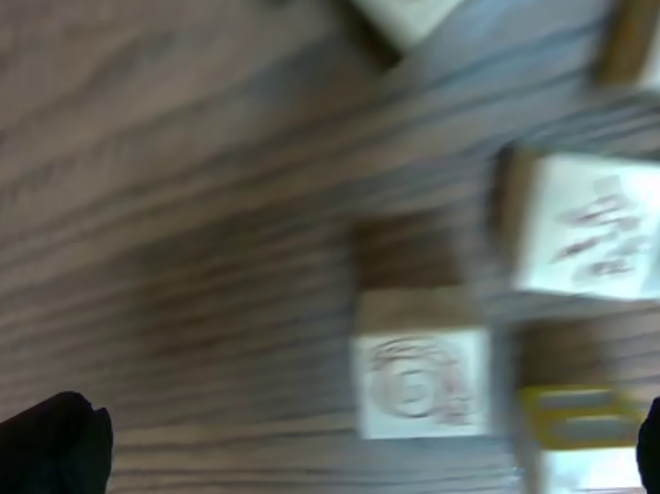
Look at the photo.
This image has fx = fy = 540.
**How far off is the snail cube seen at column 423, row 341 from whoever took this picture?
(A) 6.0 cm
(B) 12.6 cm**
B

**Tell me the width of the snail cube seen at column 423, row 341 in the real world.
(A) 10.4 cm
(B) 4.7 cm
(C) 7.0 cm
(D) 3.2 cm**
D

